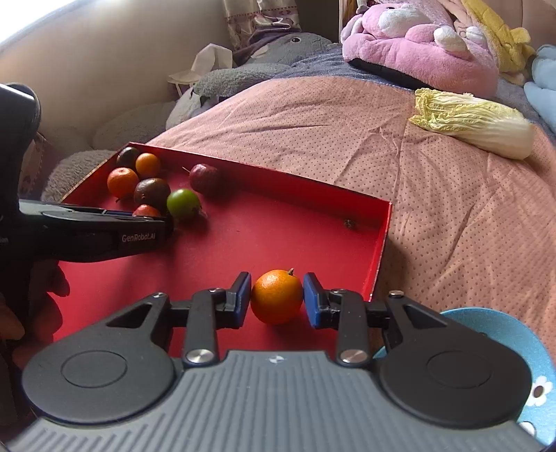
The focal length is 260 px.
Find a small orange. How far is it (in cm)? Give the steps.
Pixel: (277, 294)
Opposite edges: (275, 269), (278, 323)
Size in pixels = sqrt((278 - 275)^2 + (323 - 269)^2) = 54 px
True size ≈ 3.0 cm
Depth = focal length * true size / size in pixels = 260 * 3.0 / 54 = 14.4 cm
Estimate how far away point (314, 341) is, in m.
0.163
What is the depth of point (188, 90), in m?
0.883
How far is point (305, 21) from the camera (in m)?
1.158
